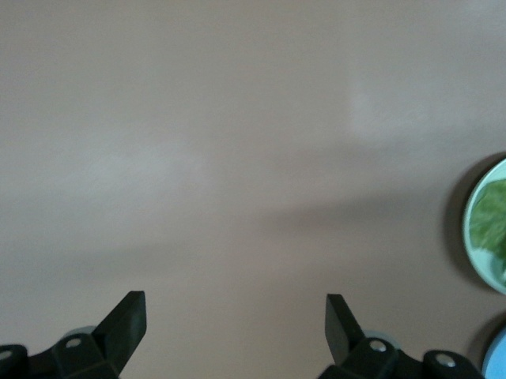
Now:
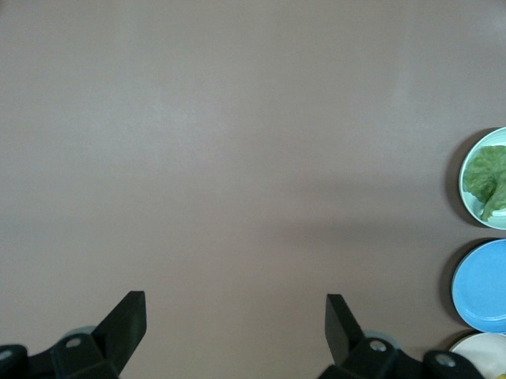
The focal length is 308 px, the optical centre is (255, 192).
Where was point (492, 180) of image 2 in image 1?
out of view
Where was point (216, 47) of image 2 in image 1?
[66, 120]
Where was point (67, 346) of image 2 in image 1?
on the gripper
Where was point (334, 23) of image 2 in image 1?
[229, 53]
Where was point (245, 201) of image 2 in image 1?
[153, 326]
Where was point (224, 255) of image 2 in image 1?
out of view
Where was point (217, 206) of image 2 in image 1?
hidden
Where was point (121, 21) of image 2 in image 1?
out of view
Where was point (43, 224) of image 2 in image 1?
out of view
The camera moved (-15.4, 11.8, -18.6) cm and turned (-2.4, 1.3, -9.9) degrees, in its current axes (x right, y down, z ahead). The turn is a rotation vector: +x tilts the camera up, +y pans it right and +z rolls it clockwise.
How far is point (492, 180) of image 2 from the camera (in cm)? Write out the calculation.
Same point in image 1: out of view, so can't triangulate
Depth ~ 58.1 cm
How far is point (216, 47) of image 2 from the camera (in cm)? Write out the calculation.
Same point in image 1: (66, 120)
Lens distortion: small
With the camera's turn undone = (66, 120) rotated by (2.4, -1.3, 9.9) degrees = (71, 72)
Shift in x = 71 - 216 = -145 px
Pixels from centre = 71 - 255 = -184 px
Depth = (focal length * move right - pixels from centre * move ahead) / shift = (308 * (-15.4) - (-184) * (-18.6)) / (-145) = (-4743.2 - 3422.4) / (-145) = -8165.6 / (-145) = 56.3 cm
